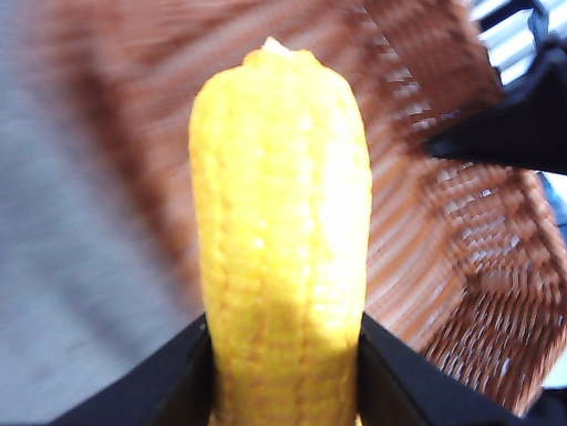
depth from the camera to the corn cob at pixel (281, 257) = 3.9 inches
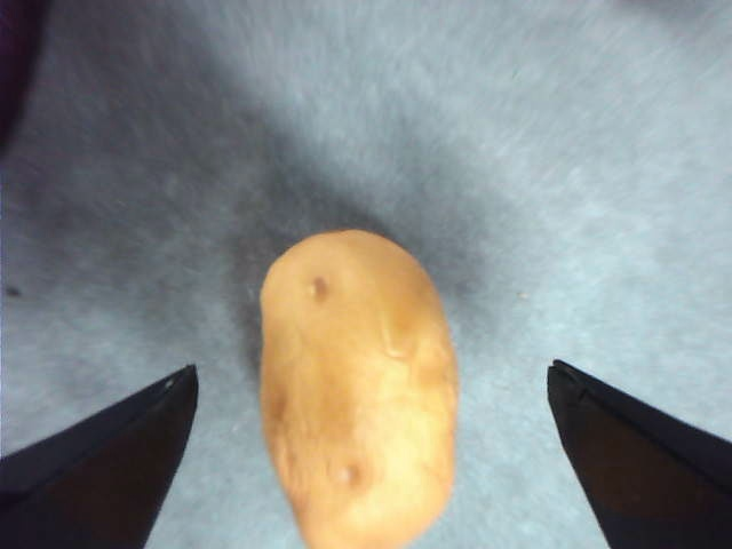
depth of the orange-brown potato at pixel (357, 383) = 5.2 inches
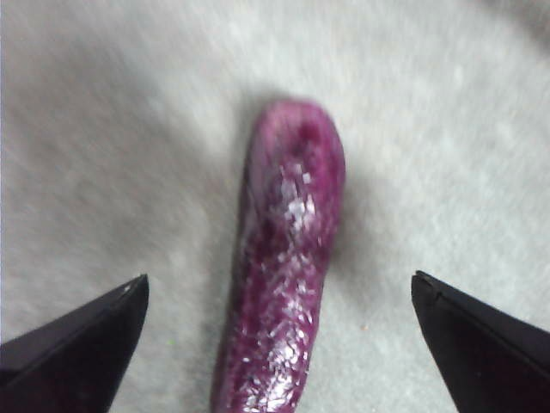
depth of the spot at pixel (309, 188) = 5.8 inches
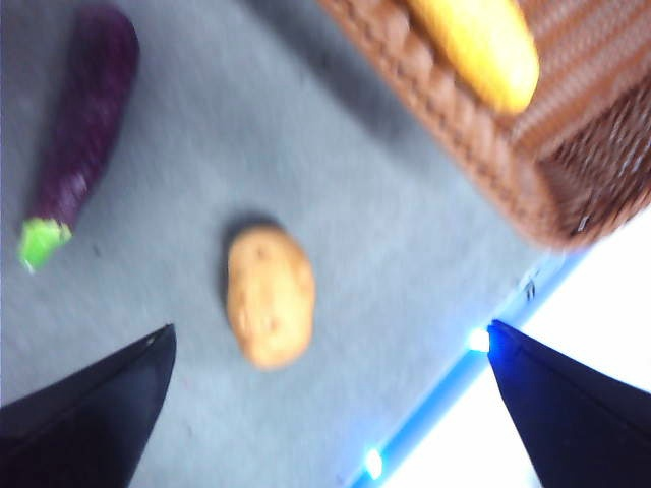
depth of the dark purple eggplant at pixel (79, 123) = 11.2 inches
